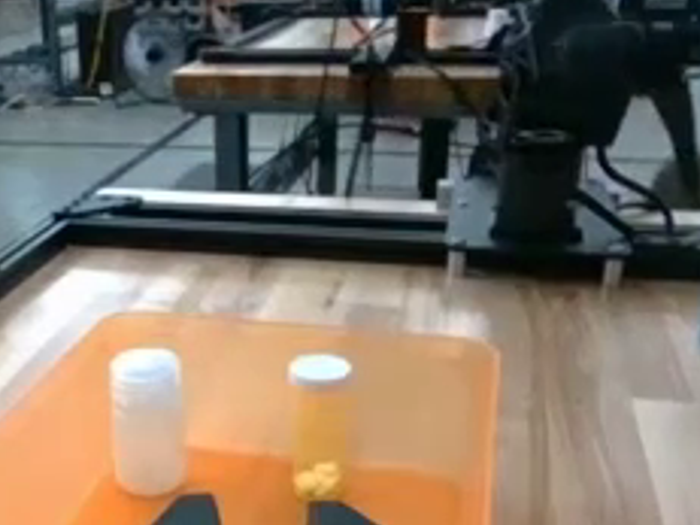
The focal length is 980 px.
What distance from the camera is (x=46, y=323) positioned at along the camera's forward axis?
635 mm

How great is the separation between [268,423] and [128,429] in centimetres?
7.7

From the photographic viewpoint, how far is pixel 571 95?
0.70 metres

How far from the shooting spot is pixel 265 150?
2.19 metres

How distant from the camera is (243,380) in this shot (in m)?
0.47

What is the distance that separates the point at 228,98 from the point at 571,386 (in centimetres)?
93.1

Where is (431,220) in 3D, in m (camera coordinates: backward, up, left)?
(-0.806, 0.031, -0.060)

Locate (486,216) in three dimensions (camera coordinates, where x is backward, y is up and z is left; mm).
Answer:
(-782, 32, -99)

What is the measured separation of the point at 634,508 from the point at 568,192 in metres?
0.33

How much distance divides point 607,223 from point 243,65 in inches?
30.35

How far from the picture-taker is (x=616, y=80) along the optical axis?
0.56 metres

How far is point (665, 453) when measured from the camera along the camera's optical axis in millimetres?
496

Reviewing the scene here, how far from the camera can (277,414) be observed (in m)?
0.47

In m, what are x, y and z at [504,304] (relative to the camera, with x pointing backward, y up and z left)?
(-0.689, -0.030, -0.100)

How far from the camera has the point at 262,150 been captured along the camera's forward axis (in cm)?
216.7

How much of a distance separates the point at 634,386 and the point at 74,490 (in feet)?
1.03

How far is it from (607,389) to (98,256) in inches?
16.05

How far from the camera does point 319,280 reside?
2.378 ft
